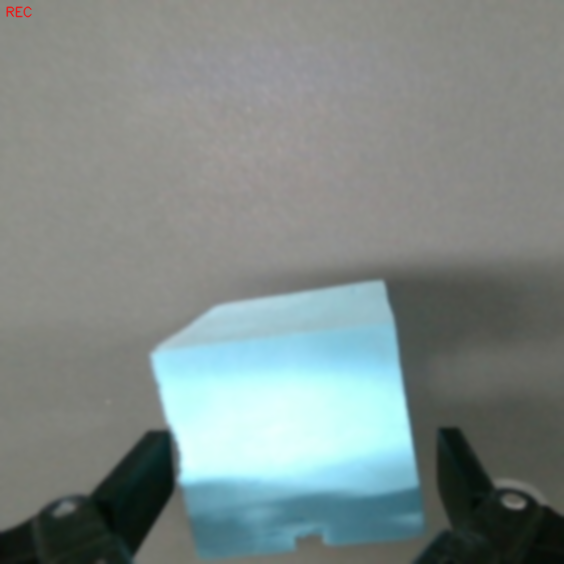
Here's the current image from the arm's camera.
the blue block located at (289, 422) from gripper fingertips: 6.4 centimeters
